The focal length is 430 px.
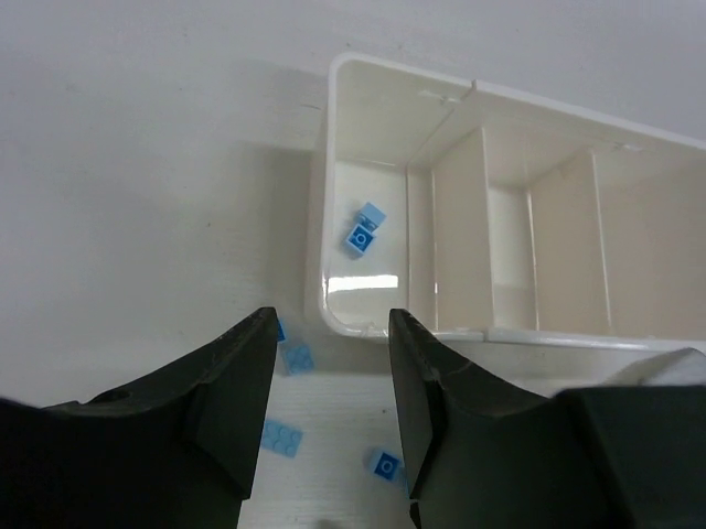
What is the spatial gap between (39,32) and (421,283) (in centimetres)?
28.3

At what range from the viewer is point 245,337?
0.361 feet

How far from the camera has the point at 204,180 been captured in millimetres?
269

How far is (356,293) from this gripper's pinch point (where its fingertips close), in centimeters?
13.5

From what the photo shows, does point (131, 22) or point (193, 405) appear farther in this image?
point (131, 22)

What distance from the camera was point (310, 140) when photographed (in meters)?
0.298

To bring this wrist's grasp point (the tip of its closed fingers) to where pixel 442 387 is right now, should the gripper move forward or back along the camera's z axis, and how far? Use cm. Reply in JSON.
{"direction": "back", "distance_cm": 7.0}

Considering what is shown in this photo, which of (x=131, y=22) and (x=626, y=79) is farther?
(x=626, y=79)

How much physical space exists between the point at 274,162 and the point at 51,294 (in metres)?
0.150

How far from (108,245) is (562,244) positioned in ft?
0.962

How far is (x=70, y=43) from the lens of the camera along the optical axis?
259mm

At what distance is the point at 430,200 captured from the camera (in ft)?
1.030

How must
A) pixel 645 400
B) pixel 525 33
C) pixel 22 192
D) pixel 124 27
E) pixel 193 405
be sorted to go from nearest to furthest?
pixel 645 400 < pixel 193 405 < pixel 22 192 < pixel 124 27 < pixel 525 33

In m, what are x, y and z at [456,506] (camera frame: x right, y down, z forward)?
(0.016, 0.038, 0.069)

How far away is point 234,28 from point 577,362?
35.4cm

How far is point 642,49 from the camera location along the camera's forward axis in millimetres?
444

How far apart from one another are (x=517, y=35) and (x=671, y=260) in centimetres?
23.5

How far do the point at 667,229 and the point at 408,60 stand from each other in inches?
9.20

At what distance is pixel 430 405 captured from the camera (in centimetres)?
7.6

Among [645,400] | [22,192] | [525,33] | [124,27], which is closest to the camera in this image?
[645,400]

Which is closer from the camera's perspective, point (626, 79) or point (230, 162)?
point (230, 162)

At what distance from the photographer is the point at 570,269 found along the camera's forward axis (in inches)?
11.57

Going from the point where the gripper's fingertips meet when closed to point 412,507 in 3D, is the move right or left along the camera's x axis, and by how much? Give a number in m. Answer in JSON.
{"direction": "right", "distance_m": 0.019}

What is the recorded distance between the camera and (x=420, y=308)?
0.974ft

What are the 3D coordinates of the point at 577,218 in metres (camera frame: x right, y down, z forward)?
(0.151, -0.036, 0.293)

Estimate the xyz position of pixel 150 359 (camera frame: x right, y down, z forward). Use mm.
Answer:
(-114, 50, 239)

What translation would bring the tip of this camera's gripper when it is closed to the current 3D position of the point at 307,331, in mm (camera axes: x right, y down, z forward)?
(-25, 22, 122)
